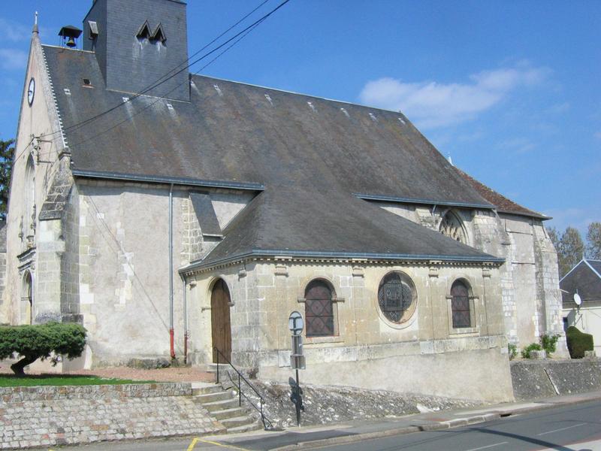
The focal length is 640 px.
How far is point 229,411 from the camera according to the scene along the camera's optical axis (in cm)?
1365

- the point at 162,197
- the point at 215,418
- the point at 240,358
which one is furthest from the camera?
the point at 162,197

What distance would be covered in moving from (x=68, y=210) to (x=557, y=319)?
2121 centimetres

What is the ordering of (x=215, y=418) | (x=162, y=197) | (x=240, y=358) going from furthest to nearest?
(x=162, y=197)
(x=240, y=358)
(x=215, y=418)

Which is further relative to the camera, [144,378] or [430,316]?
[430,316]

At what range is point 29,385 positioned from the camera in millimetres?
12211

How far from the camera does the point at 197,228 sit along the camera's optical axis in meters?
18.9

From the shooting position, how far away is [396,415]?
16234 millimetres

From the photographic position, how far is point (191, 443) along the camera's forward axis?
38.4 ft

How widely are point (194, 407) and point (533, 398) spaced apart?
1238cm

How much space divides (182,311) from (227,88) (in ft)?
33.1

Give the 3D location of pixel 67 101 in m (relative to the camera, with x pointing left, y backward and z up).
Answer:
(7.25, -20.02, 3.85)

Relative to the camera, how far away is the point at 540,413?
17.1 meters

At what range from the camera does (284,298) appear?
16125 millimetres

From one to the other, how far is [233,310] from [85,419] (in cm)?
556

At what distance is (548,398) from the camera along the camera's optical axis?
21.1 meters

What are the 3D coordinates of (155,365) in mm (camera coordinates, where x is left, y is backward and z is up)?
(3980, -17672, -3856)

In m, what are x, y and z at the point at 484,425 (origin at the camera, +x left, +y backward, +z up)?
(-4.09, -14.30, -4.46)

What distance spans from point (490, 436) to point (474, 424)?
2752 millimetres

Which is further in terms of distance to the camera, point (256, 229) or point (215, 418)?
point (256, 229)

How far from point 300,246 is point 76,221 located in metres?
6.46

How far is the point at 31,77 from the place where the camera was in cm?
2205
